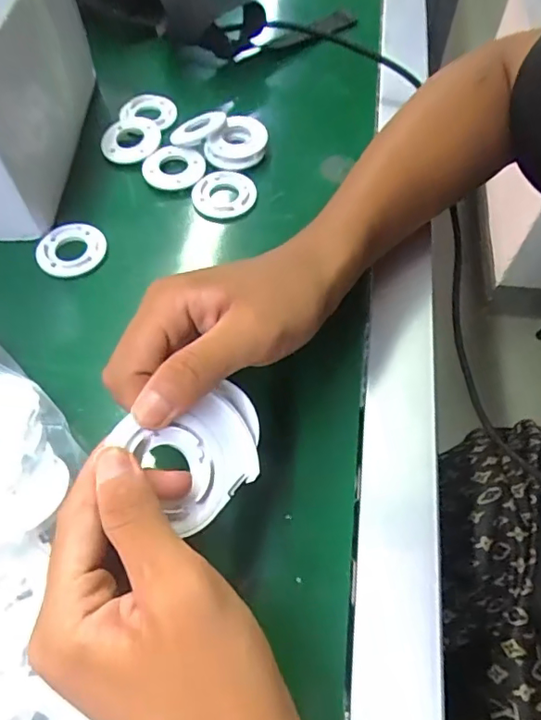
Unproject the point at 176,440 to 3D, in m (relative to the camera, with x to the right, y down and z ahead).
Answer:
(-0.039, 0.033, 0.219)

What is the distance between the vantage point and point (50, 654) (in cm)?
16.3

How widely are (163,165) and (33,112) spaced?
9.0 centimetres

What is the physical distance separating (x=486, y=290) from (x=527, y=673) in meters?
1.090

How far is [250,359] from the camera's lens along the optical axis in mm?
220

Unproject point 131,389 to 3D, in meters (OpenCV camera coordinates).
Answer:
(-0.058, 0.012, 0.220)

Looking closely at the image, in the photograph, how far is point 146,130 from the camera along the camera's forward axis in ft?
1.243

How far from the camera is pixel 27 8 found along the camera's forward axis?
303 millimetres

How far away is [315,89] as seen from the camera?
0.409 metres

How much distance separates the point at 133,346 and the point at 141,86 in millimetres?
357

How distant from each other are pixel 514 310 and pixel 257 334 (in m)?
1.263

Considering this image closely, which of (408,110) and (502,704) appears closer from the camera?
(408,110)

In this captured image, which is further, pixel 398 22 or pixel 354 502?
pixel 398 22

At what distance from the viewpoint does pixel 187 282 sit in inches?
9.12

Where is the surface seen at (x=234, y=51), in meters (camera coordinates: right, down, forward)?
(-0.028, -0.246, 0.423)

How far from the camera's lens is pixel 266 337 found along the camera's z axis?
0.720ft

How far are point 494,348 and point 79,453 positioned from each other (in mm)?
1303

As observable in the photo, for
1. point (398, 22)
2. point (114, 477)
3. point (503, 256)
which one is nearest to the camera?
point (114, 477)

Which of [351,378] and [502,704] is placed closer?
[351,378]

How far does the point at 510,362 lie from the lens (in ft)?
4.483

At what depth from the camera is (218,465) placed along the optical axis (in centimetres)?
22.5

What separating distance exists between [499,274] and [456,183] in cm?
101.3

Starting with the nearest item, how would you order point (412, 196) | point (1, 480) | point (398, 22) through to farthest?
point (1, 480)
point (412, 196)
point (398, 22)
